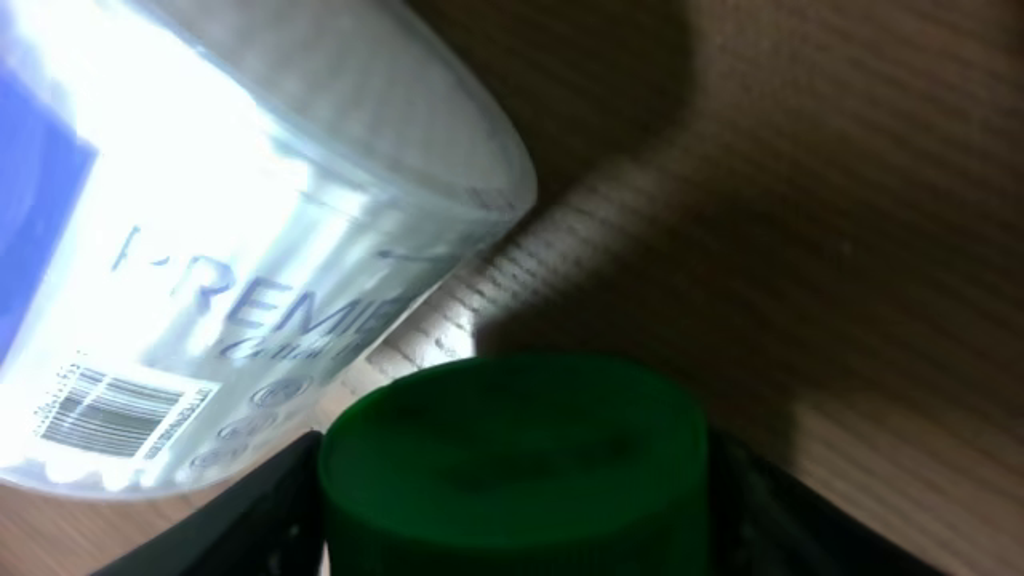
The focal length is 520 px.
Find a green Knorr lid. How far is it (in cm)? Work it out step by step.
Position in the image: (514, 464)
Opposite edges: (320, 465), (704, 465)
Apparent size = 704 - 320 = 384 px
True size ~ 6.0 cm
Distance from the camera = focal length * true size / apparent size = 520 * 6.0 / 384 = 8.1 cm
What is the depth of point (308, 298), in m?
0.067
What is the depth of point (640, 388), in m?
0.101
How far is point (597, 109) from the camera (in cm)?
10.8
